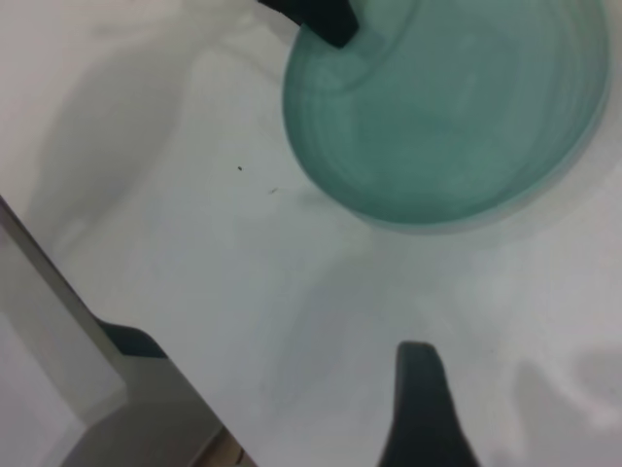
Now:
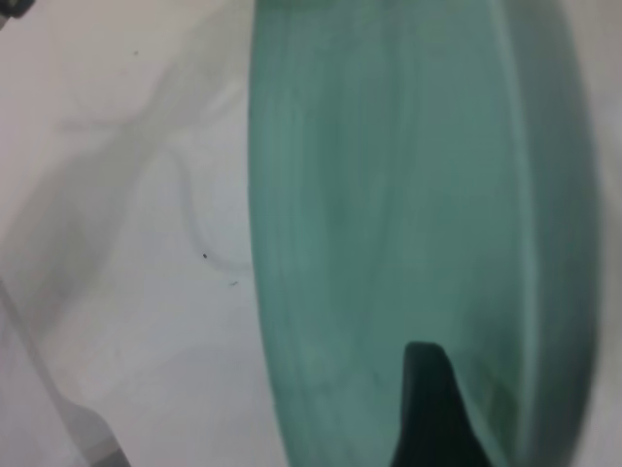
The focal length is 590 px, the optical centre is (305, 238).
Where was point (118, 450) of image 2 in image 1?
[168, 358]
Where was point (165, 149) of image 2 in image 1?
[190, 71]
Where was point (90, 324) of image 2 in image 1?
[126, 244]
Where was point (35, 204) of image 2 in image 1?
[51, 137]
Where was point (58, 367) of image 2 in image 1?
[94, 289]
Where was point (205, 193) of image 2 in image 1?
[237, 108]
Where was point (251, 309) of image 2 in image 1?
[296, 211]
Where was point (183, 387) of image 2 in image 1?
[232, 291]
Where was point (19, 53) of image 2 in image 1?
out of view
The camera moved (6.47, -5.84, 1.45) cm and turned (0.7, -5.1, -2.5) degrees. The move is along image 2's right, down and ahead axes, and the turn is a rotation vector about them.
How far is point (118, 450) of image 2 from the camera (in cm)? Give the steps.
In image 1: (168, 358)
Lens distortion: small
With the camera's turn undone = (168, 358) rotated by (-0.7, 5.1, 2.5) degrees = (217, 359)
Shift in x = 217 − 118 = 99 px
Pixels from centre = 217 − 305 = -88 px
Depth = (focal length × move right − pixels from centre × move ahead) / shift = (590 × 6.47 − (-88) × 1.45) / 99 = (3817.3 − (-127.6)) / 99 = 3944.9 / 99 = 39.8 cm
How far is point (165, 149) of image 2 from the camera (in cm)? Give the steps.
In image 1: (190, 71)
Lens distortion: small
With the camera's turn undone = (190, 71) rotated by (-0.7, 5.1, 2.5) degrees = (251, 77)
Shift in x = 251 − 165 = 86 px
Pixels from centre = 251 − 305 = -54 px
Depth = (focal length × move right − pixels from centre × move ahead) / shift = (590 × 6.47 − (-54) × 1.45) / 86 = (3817.3 − (-78.3)) / 86 = 3895.6 / 86 = 45.3 cm
